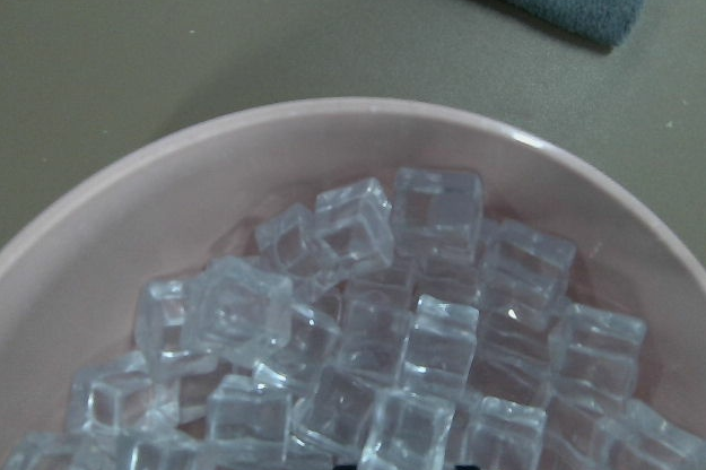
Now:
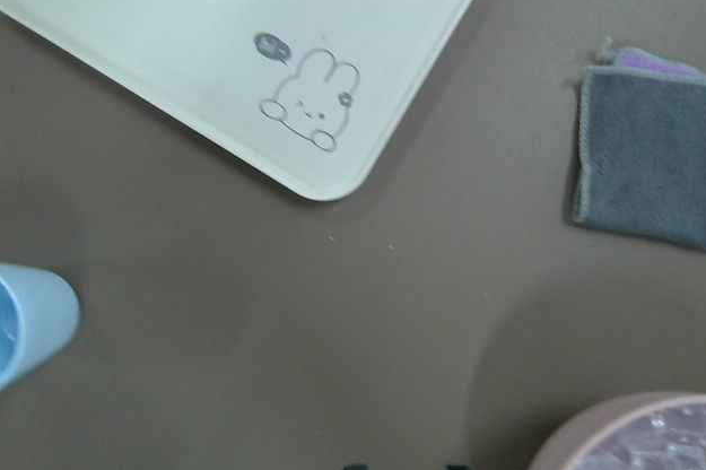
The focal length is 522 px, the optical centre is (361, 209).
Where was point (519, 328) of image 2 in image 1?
[237, 98]
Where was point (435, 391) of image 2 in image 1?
[63, 175]
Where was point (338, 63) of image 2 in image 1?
out of view
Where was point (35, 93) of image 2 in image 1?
out of view
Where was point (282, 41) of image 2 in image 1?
out of view
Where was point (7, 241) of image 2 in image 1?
out of view
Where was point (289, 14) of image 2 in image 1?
out of view
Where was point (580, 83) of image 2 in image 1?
out of view
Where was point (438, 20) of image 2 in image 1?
out of view
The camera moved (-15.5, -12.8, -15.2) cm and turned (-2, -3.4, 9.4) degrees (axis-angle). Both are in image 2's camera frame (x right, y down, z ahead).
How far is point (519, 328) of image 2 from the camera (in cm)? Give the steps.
In image 1: (237, 98)
Lens distortion: small
Without the rotation = (237, 98) rotated by (2, 3.4, -9.4) degrees = (251, 100)
Parallax in x = 251 - 519 = -268 px
Pixels from centre = 251 - 361 = -110 px
Depth = (focal length * move right - pixels from centre * move ahead) / parallax = (522 * (-15.5) - (-110) * (-15.2)) / (-268) = (-8091 - 1672) / (-268) = -9763 / (-268) = 36.4 cm
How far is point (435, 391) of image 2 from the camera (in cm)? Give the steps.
In image 1: (63, 175)
Lens distortion: small
Without the rotation = (63, 175) rotated by (2, 3.4, -9.4) degrees = (99, 203)
Parallax in x = 99 - 435 = -336 px
Pixels from centre = 99 - 361 = -262 px
Depth = (focal length * move right - pixels from centre * move ahead) / parallax = (522 * (-15.5) - (-262) * (-15.2)) / (-336) = (-8091 - 3982.4) / (-336) = -12073.4 / (-336) = 35.9 cm
